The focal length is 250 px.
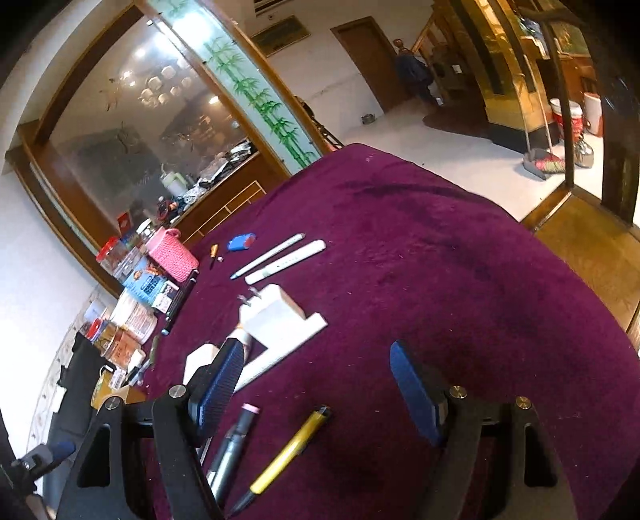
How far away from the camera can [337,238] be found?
307mm

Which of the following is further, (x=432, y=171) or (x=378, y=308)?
(x=432, y=171)

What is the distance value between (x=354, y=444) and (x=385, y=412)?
0.097 ft

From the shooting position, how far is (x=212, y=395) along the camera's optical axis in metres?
0.074

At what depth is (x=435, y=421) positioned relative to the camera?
6.1cm

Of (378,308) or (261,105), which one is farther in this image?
(261,105)

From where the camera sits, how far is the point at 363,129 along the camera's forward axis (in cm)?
363.8

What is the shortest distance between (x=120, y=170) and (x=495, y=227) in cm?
173.7

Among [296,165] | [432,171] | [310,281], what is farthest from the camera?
[432,171]

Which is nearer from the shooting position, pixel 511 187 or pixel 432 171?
pixel 511 187

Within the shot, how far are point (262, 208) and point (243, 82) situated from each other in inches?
37.09

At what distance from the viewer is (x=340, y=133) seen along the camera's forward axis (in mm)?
3830

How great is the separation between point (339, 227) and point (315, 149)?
3.690 ft

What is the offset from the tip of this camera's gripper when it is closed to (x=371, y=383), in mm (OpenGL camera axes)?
(37, -38, -27)

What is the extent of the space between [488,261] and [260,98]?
133.6 cm

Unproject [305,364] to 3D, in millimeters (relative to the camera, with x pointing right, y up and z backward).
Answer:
(-9, -76, -201)

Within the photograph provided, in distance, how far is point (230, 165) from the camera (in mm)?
1110

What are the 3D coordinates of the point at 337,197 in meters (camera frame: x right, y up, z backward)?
(0.035, 0.130, -0.392)

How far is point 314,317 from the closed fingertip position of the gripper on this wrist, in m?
0.087

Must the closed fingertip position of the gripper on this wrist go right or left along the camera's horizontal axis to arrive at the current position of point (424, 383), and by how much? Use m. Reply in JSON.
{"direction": "right", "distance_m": 0.038}

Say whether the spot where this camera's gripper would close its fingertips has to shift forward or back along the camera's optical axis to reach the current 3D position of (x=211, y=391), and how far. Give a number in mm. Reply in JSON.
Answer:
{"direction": "back", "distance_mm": 55}

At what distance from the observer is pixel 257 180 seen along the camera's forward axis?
115.5 cm

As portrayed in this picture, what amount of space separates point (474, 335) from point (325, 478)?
13.5 centimetres

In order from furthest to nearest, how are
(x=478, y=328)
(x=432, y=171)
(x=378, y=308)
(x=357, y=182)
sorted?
1. (x=432, y=171)
2. (x=357, y=182)
3. (x=378, y=308)
4. (x=478, y=328)

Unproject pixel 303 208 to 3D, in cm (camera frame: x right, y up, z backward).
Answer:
(-2.3, 12.5, -44.3)

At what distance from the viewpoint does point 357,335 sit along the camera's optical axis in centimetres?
19.2

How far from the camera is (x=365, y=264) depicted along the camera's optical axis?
24.6 cm
